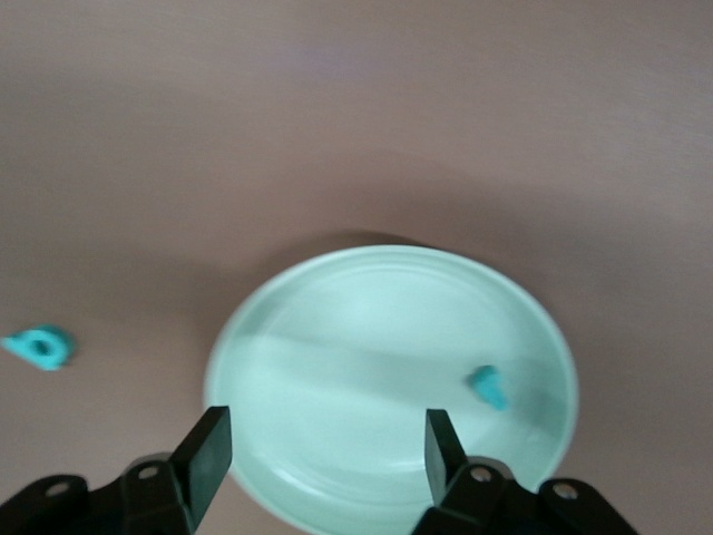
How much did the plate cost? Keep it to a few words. Can't tell from the photo.
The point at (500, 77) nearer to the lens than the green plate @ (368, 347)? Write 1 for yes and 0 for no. 1
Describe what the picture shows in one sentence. A black two-fingered gripper is over a pale green plate holding a small teal piece, with another teal piece with a hole lying on the brownish surface to the left.
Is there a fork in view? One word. No
